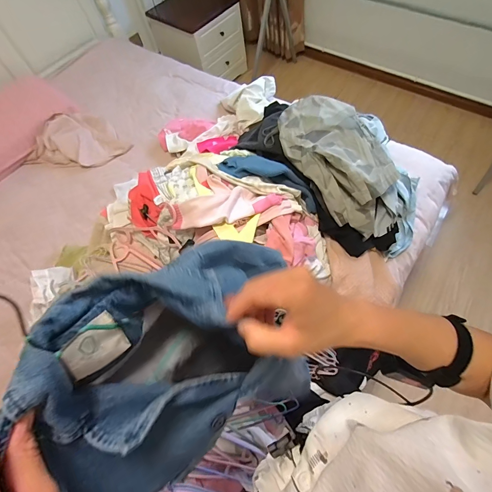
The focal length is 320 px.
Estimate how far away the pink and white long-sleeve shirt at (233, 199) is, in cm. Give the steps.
Endpoints: (174, 214), (281, 198)
True size ≈ 30.5 cm
Size in pixels = √((281 − 174)² + (214 − 198)²) = 108 px
Depth = focal length × true size ÷ size in pixels = 320 × 30.5 ÷ 108 = 90.4 cm
